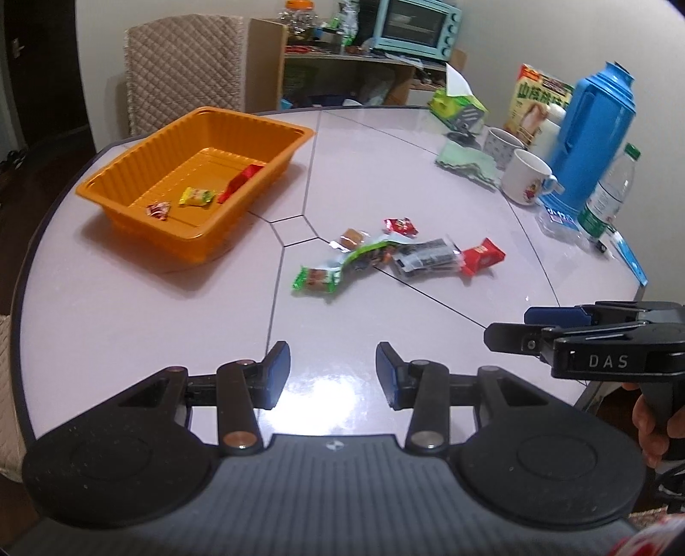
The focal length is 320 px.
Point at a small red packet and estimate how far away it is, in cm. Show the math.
Location: (400, 226)
Edge pixels: (383, 222), (417, 229)
Size in the image = √((417 - 383)² + (229 - 222)²) = 35 px
Actual size ≈ 4.5 cm
Depth = focal length · actual size / size in the image = 320 · 4.5 / 35 = 41.1 cm
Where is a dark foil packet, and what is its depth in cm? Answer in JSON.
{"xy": [428, 258], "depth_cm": 35.2}
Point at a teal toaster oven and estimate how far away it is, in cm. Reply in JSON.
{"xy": [417, 28], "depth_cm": 109.2}
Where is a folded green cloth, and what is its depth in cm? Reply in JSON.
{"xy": [469, 160], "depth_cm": 56.1}
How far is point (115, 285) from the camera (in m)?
0.292
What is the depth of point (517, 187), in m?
0.506
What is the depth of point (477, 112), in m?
0.623
